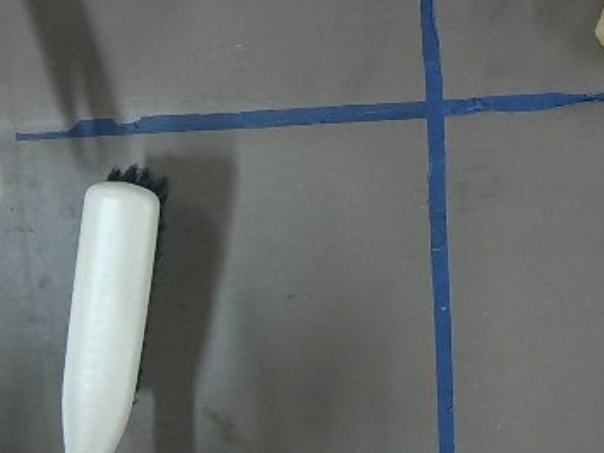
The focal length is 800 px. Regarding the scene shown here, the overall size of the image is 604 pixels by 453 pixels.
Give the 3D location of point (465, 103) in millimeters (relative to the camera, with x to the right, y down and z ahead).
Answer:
(97, -73, 467)

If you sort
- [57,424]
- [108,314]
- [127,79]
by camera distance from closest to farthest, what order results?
[108,314] < [127,79] < [57,424]

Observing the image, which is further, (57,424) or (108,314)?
(57,424)

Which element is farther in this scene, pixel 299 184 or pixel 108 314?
pixel 299 184

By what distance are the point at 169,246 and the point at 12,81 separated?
133 mm

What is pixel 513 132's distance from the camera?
0.467 m

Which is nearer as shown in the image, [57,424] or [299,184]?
[299,184]

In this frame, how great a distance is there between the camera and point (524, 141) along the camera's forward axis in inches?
18.39

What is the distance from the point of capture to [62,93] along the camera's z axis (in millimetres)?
486

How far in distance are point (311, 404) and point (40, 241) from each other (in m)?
0.194

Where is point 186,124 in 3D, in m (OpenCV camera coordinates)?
(-0.068, -0.061, 0.482)

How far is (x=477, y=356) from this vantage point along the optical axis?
48.8cm

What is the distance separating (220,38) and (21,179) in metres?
0.148

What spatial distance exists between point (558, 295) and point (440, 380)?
90 millimetres

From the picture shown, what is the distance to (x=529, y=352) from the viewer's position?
1.592ft

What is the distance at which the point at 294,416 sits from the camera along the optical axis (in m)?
0.503

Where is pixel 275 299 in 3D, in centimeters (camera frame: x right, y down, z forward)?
(-1.6, 4.5, 49.4)

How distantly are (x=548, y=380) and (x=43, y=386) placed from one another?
316 mm

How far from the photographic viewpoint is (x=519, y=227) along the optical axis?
0.475 meters

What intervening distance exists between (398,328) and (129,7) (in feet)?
0.817

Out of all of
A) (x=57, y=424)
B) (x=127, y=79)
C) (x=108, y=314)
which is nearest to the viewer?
(x=108, y=314)

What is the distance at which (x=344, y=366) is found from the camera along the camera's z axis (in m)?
0.496

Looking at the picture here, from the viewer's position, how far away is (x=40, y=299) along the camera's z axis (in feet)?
1.660
